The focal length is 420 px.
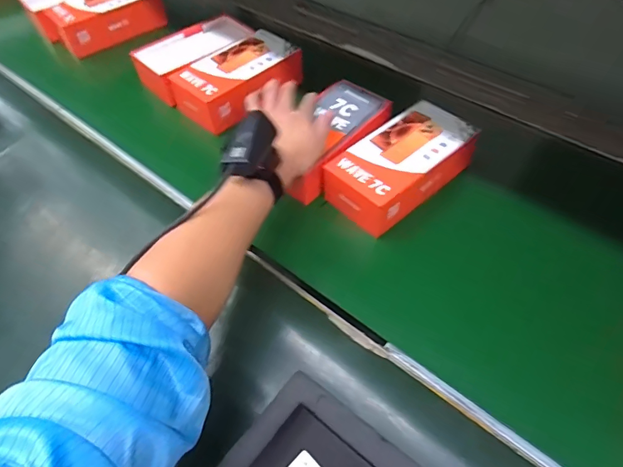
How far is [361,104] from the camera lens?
0.569m

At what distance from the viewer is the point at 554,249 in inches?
25.52

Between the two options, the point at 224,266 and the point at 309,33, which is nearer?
the point at 224,266

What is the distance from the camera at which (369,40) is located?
2.625 ft

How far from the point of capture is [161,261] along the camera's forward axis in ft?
1.055

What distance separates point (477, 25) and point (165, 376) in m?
1.229

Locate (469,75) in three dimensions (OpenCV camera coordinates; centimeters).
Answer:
(26.6, -26.4, 71.6)

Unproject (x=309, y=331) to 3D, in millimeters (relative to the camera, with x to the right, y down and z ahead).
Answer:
(-2, 101, 421)

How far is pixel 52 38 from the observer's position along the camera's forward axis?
2.658ft

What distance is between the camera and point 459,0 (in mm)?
1180

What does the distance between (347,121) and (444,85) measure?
0.277m

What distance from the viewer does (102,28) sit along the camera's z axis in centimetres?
76.8

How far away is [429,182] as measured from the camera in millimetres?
507

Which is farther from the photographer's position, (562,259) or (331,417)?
(562,259)

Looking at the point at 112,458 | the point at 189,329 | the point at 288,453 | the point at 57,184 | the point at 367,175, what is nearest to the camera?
the point at 112,458

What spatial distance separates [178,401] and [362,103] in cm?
44.1

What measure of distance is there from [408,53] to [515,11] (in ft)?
1.830

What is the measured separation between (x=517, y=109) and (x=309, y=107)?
354 millimetres

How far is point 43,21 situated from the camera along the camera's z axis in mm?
804

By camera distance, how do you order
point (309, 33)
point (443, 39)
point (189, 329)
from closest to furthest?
point (189, 329) < point (309, 33) < point (443, 39)

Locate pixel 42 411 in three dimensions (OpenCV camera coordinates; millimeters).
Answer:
(-143, 95, 218)

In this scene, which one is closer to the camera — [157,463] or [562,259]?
[157,463]

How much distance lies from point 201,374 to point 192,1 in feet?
5.157
